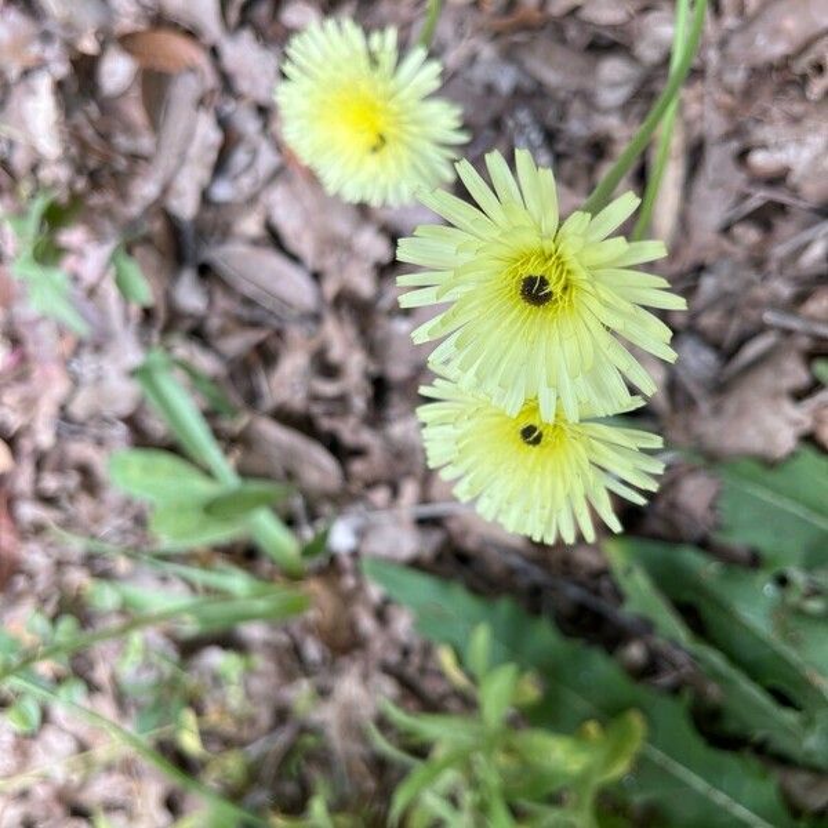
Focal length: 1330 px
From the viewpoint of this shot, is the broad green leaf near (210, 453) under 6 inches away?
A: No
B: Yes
A
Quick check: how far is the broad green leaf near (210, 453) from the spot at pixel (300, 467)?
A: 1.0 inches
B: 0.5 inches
A
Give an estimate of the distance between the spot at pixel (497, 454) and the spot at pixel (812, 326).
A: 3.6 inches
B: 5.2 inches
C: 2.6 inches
A
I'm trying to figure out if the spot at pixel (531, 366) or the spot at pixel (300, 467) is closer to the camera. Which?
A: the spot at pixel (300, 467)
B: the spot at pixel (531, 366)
B
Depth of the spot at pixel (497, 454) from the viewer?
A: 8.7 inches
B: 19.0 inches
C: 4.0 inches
A
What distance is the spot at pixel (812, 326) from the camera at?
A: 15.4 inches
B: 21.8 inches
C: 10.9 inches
C
